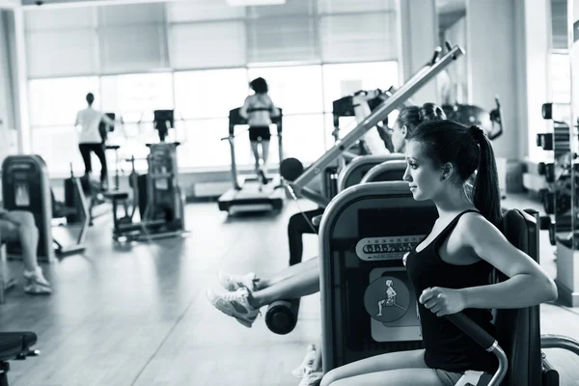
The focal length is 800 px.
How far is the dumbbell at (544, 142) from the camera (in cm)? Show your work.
Opposite edges: (544, 133), (544, 150)
Physical span ≈ 10.2 cm
Span in the image = 150 - 133 = 17 px
Depth = focal length × physical span / span in the image = 800 × 10.2 / 17 = 480.0 cm
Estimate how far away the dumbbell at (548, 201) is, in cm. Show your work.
Opposite edges: (548, 190), (548, 214)
Physical span ≈ 16.6 cm
Span in the image = 214 - 190 = 24 px
Depth = focal length × physical span / span in the image = 800 × 16.6 / 24 = 553.3 cm
